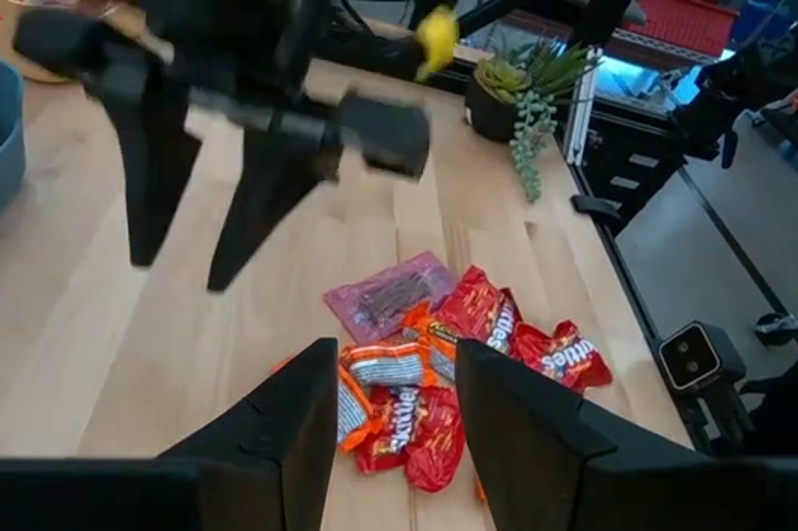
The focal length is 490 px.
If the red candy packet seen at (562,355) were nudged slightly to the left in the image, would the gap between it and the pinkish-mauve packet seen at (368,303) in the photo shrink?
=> Yes
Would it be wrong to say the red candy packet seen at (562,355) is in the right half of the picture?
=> No
